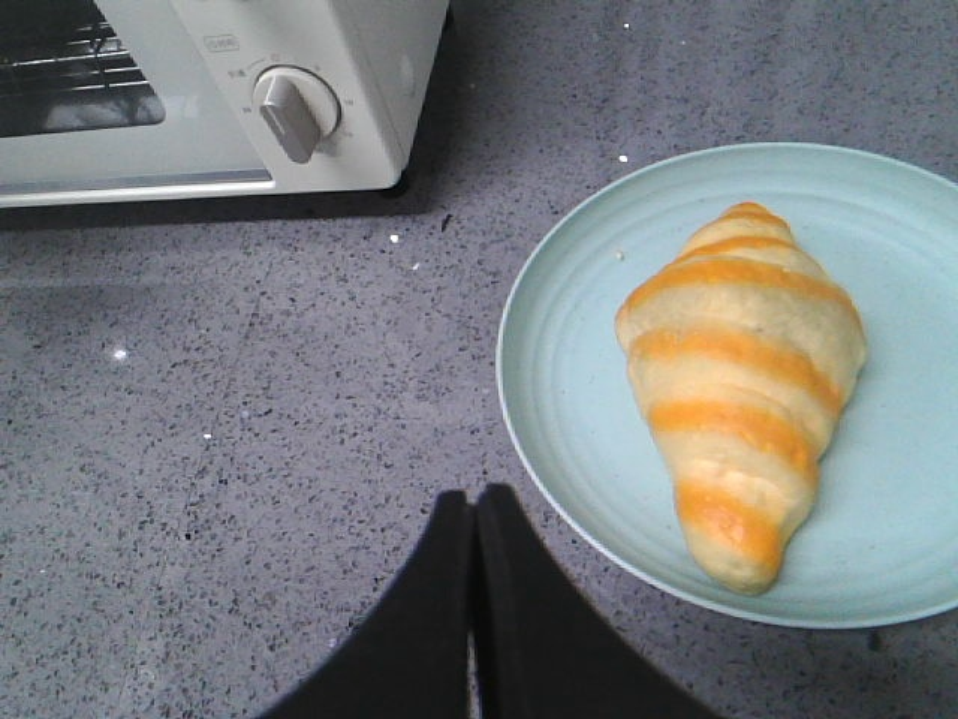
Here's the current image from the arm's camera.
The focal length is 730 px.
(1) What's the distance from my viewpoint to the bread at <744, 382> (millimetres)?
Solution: Looks like 236 mm.
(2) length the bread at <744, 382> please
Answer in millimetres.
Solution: Looks like 115 mm.
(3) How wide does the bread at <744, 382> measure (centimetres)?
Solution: Looks like 7.7 cm.
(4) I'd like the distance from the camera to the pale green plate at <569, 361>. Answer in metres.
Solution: About 0.301 m.
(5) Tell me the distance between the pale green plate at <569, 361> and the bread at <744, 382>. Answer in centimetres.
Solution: Roughly 8.1 cm in a straight line.
